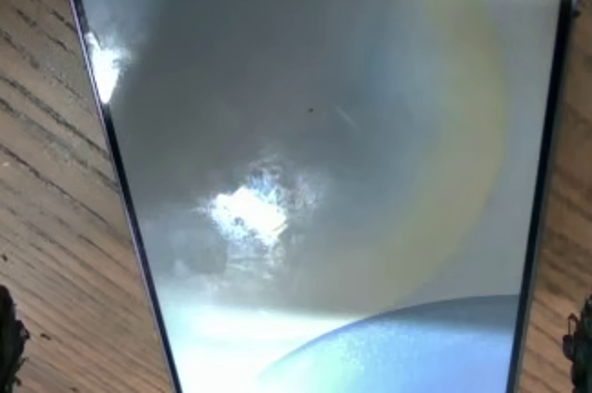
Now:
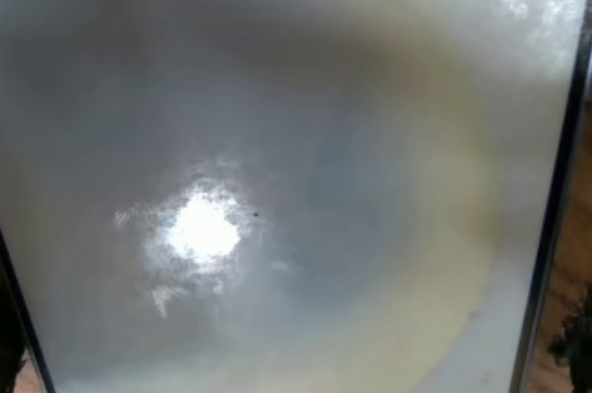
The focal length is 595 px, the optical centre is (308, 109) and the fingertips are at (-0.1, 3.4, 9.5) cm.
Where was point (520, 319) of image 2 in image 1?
[525, 210]
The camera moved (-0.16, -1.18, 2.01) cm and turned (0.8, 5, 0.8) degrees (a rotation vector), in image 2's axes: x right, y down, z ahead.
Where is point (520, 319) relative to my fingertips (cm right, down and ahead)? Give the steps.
Same point in image 1: (525, 210)
Lens distortion: small
With the camera's turn undone = (525, 210) rotated by (-0.8, -5, -0.8) degrees = (470, 213)
Parallax in y = 213 - 319 = -106 px
Pixels from centre = 213 - 109 = 104 px
Depth = (focal length · move down - pixels from centre · move ahead) / parallax = (595 · (-1.18) - 104 · 2.01) / (-106) = (-702.1 - 209.04) / (-106) = -911.14 / (-106) = 8.6 cm
Right of the camera = (x - centre x) · depth / focal length = (520 - 308) · 8.6 / 595 = 3.1 cm
Down from the camera = (y - centre y) · depth / focal length = (319 - 109) · 8.6 / 595 = 3.0 cm
Offset = (right, down, depth) - fingertips = (3.1, 3.0, 8.6) - (-0.1, 3.4, 9.5) = (3.2, -0.4, -0.9) cm
Between the fingers? maybe
